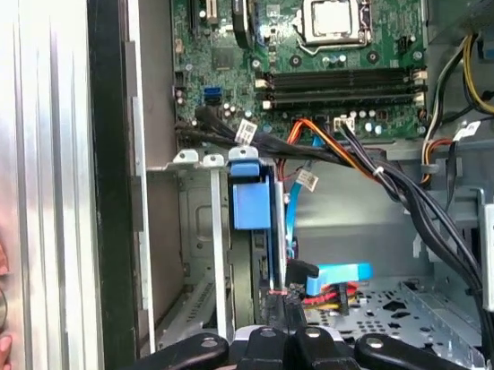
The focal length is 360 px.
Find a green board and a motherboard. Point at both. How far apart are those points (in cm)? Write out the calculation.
Green board: at (211, 60), depth ≈ 34.9 cm
Motherboard: at (289, 35), depth ≈ 34.7 cm
Gap in the image plane ≈ 8.0 cm
Depth gap = 34.9 − 34.7 = 0.2 cm
Straight-line distance = √(gap in the image plane² + depth gap²) = √(8.0² + 0.2²) = 8.0 cm
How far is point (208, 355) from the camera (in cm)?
10.1
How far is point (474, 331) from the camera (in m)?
0.26
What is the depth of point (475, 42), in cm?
35.1
